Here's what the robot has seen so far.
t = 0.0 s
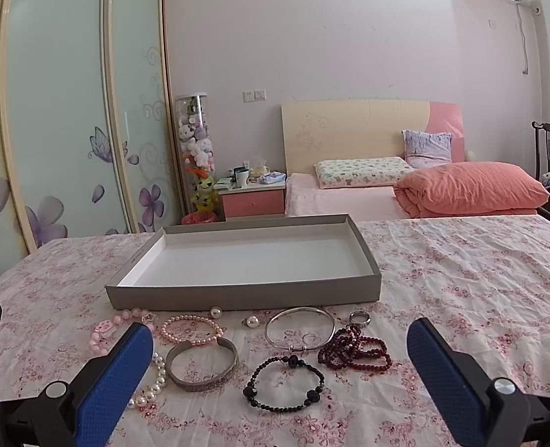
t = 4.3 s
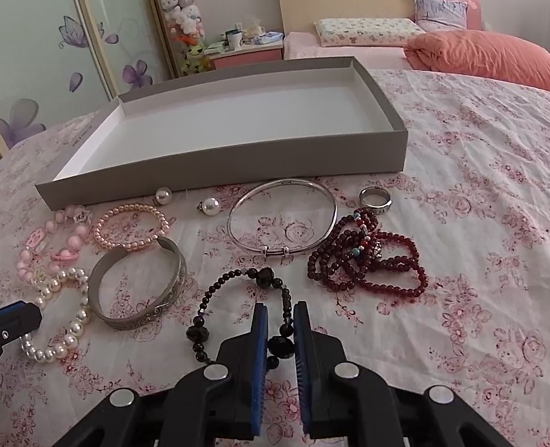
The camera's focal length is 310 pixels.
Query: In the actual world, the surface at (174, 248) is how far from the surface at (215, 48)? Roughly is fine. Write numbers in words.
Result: two hundred one centimetres
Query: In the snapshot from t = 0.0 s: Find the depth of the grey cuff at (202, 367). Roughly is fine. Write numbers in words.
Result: twenty-five centimetres
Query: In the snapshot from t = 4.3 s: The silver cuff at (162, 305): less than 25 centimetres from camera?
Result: yes
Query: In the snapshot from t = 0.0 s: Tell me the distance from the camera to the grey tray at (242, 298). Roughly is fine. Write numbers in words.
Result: thirty-two centimetres
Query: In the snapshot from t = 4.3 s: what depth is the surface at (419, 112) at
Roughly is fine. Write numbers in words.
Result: twenty-eight centimetres
